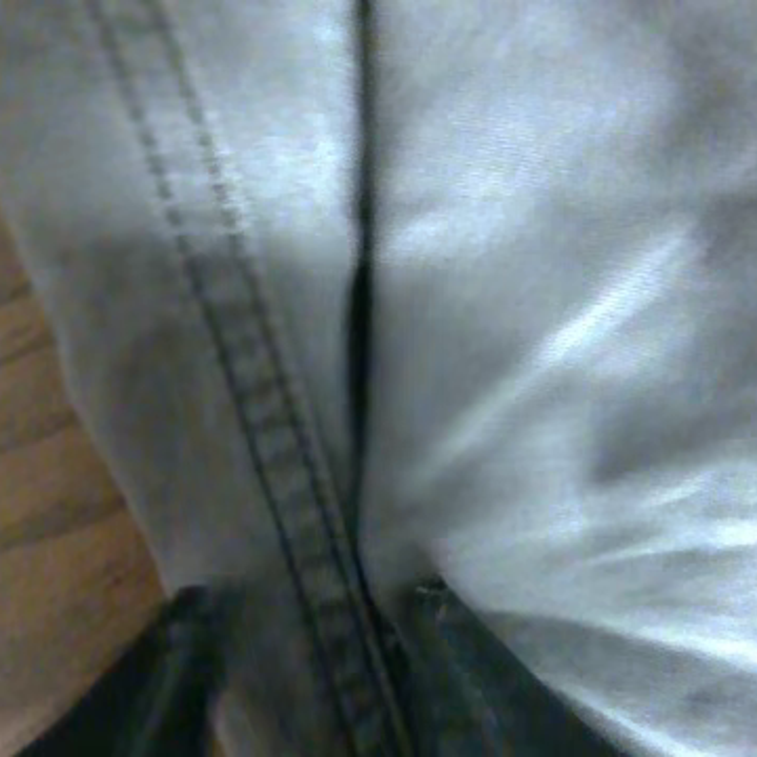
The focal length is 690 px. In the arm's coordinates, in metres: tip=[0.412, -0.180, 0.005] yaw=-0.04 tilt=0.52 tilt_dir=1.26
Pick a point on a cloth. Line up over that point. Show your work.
Cloth: at (646, 190)
Spot straight below the gripper: (303, 603)
Offset right in the image: about 0.061 m
Offset up in the image: about 0.070 m
Image right, in the arm's axes = (cos(yaw), sin(yaw)) = (cos(-0.04), sin(-0.04)) = (0.999, -0.040)
Image up, in the arm's axes = (-sin(yaw), cos(yaw)) = (0.040, 0.999)
Move = offset right * image right + offset up * image up = 0.061 * (0.999, -0.040) + 0.070 * (0.040, 0.999) = (0.064, 0.067) m
Goal = tip + move = (0.412, -0.180) + (0.064, 0.067) = (0.476, -0.113) m
Length of the move = sqrt(0.064^2 + 0.067^2) = 0.093 m
Lined up before the move (within 0.02 m)? 0.093 >= 0.02, so no
